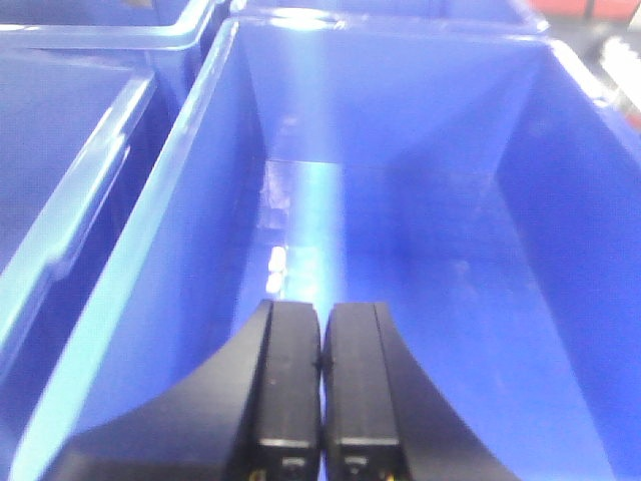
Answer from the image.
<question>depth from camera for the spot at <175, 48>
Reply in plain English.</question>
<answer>In camera coordinates, the spot at <175, 48> has a depth of 0.429 m.</answer>
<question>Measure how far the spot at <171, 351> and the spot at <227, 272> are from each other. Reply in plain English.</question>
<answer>The direct distance between the spot at <171, 351> and the spot at <227, 272> works out to 0.147 m.</answer>
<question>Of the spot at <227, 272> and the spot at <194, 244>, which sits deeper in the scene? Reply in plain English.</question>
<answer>Between the spot at <227, 272> and the spot at <194, 244>, the object deeper in the scene is the spot at <227, 272>.</answer>
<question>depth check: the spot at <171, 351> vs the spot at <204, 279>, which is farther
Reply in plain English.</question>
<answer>Measured from the camera, the farther of the spot at <171, 351> and the spot at <204, 279> is the spot at <204, 279>.</answer>
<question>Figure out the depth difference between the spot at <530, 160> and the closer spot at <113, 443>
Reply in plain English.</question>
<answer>With the spot at <113, 443> set to zero depth, the spot at <530, 160> sits at 0.444 m.</answer>
